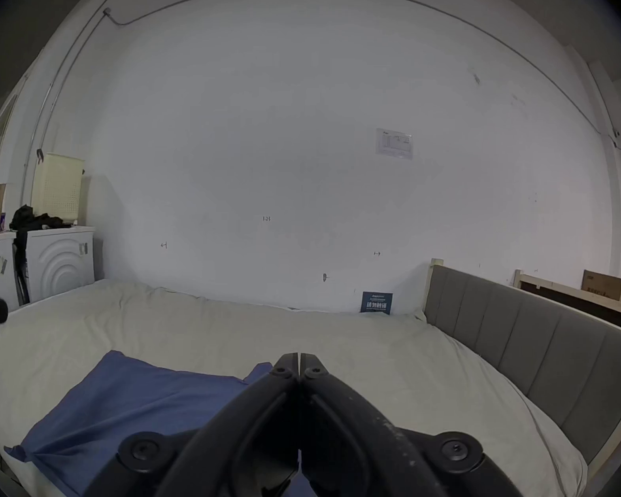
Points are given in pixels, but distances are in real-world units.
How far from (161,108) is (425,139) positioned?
170.4 centimetres

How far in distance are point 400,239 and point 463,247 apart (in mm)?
449

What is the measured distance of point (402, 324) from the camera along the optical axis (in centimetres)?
99.1

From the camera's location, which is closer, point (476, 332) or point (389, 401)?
point (389, 401)

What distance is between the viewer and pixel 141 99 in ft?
3.58

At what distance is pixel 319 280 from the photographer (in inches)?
46.76

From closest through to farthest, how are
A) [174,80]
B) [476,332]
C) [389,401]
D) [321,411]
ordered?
1. [321,411]
2. [389,401]
3. [476,332]
4. [174,80]

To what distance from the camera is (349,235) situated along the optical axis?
1.17 metres

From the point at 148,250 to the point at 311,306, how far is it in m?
1.08

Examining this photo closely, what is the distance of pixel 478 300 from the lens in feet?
2.21

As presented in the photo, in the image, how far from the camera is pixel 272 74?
1.10 m

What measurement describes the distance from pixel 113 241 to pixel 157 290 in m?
0.60

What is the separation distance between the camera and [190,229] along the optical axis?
3.825ft

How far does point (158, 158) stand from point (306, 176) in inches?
37.38

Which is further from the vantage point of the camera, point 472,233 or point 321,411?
point 472,233

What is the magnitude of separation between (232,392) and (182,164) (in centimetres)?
124.0

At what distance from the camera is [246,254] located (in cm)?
117.5

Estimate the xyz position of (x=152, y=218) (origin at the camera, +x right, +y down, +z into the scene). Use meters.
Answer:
(-0.974, -0.197, 1.160)

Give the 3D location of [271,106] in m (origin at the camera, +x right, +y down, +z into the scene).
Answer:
(-0.216, -0.820, 1.119)

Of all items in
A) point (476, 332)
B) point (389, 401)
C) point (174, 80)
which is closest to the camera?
point (389, 401)

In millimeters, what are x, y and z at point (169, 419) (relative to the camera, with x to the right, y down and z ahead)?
(-291, 353, 312)

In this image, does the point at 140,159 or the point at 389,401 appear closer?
the point at 389,401

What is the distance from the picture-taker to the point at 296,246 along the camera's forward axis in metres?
1.18
